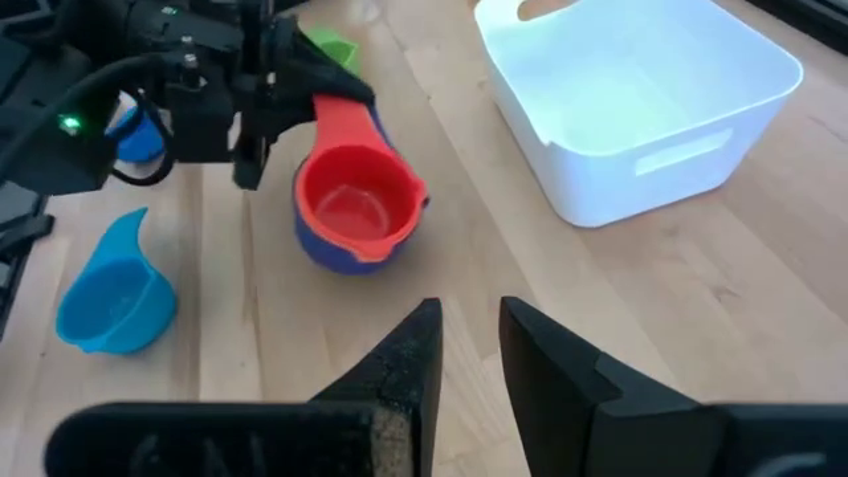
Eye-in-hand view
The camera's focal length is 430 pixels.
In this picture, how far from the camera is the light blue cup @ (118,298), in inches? Depth: 12.9 inches.
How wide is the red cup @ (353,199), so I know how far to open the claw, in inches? 3.1 inches, roughly.
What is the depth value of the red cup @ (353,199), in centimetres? It's about 28.6 centimetres away.
